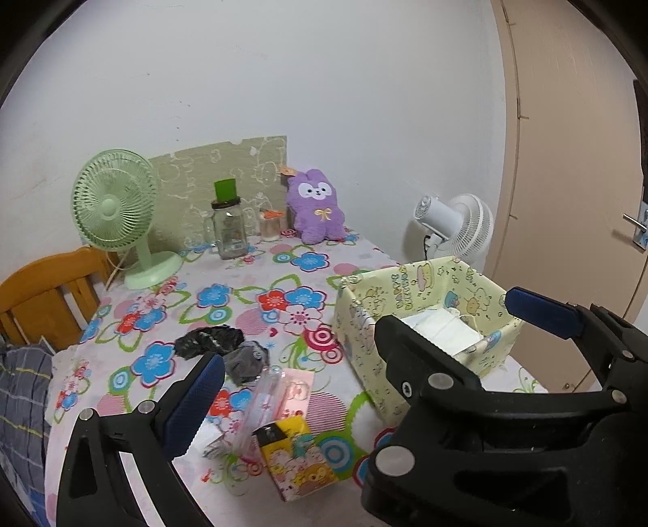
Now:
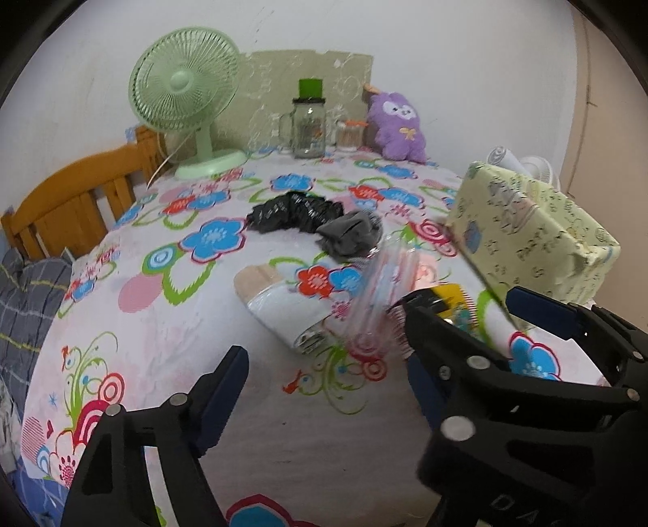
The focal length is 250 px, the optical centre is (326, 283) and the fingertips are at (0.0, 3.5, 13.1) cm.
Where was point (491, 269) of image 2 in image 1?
[362, 377]
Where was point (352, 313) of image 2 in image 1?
[240, 430]
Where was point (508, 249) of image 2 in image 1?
[368, 366]
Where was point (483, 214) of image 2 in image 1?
[350, 332]
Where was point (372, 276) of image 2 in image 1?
[252, 402]
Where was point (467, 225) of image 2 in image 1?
[344, 336]
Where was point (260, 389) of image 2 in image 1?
[189, 479]
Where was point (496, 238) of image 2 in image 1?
[359, 354]
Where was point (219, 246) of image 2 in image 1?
[158, 372]
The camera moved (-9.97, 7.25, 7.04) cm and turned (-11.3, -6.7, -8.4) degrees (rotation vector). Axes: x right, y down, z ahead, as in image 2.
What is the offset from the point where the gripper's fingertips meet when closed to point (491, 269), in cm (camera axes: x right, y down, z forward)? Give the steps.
Match in image 1: (362, 377)
Lens distortion: too large to triangulate
Depth by eye ≈ 20.2 cm
Right of the camera ≈ 15.8 cm
Down from the camera ≈ -1.3 cm
Offset = (right, down, depth) - fingertips = (15.8, -1.3, 20.2) - (0.0, 3.5, 13.1) = (15.8, -4.8, 7.1) cm
Between the fingers? no
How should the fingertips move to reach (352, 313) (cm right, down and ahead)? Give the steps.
Match in image 1: (240, 430)
Lens distortion: too large to triangulate
Depth by eye ≈ 17.5 cm
Right of the camera = (x - centre x) · depth / focal length = (352 - 326) · 17.5 / 250 = 1.8 cm
Down from the camera = (y - centre y) · depth / focal length = (313 - 283) · 17.5 / 250 = 2.1 cm
Offset = (right, down, depth) - fingertips = (1.8, 2.1, 17.5) - (0.0, 3.5, 13.1) = (1.8, -1.4, 4.4) cm
Between the fingers? no
